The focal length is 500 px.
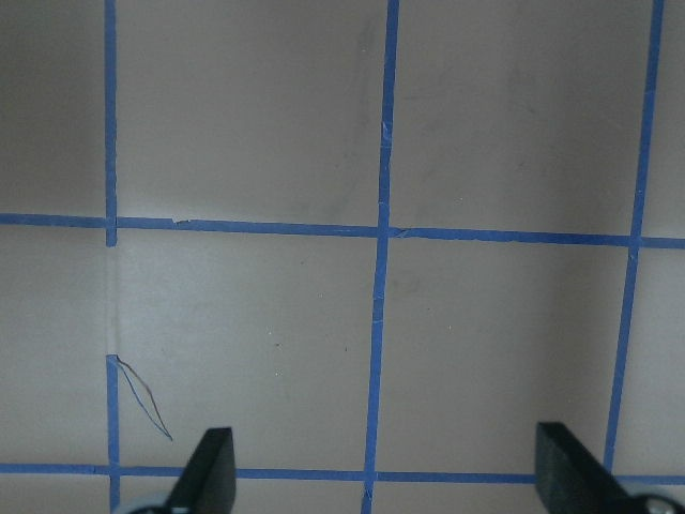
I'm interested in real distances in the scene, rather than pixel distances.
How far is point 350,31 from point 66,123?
0.855ft

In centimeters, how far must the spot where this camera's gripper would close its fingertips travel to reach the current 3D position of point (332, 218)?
30.9

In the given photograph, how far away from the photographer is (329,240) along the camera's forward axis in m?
0.456

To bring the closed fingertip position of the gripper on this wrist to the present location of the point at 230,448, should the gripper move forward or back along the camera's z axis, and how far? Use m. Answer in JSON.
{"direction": "back", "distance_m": 0.019}

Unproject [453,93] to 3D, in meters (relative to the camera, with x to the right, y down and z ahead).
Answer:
(0.096, -0.145, 0.443)

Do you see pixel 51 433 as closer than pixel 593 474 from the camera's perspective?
No

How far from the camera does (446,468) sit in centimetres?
48.9

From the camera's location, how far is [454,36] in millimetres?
436

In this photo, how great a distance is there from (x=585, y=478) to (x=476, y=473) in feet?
1.368

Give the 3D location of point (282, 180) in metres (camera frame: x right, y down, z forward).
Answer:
(-0.056, -0.069, 0.447)

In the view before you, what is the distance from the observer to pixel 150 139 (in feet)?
1.439

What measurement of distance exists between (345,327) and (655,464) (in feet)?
1.129

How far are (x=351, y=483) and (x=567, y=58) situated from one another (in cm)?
44.5

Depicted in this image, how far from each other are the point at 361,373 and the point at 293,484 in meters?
0.130

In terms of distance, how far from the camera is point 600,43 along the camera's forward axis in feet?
1.448

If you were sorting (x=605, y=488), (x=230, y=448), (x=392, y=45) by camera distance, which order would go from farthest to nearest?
(x=392, y=45) → (x=230, y=448) → (x=605, y=488)

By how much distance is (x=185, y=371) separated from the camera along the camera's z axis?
0.467 metres

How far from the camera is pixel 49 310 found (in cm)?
45.5

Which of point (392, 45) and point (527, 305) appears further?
point (527, 305)

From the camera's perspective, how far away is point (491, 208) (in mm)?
457

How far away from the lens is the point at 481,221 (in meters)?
0.459

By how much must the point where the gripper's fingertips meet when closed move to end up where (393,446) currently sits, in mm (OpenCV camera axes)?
(35, 126, 324)

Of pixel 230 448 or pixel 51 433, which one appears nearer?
pixel 230 448

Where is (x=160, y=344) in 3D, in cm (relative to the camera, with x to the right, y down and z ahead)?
(-17.2, 8.1, 46.3)

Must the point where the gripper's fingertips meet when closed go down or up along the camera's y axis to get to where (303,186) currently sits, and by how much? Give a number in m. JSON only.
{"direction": "up", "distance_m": 0.121}

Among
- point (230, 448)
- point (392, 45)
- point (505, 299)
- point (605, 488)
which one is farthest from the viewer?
point (505, 299)

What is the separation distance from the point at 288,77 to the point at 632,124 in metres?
0.313
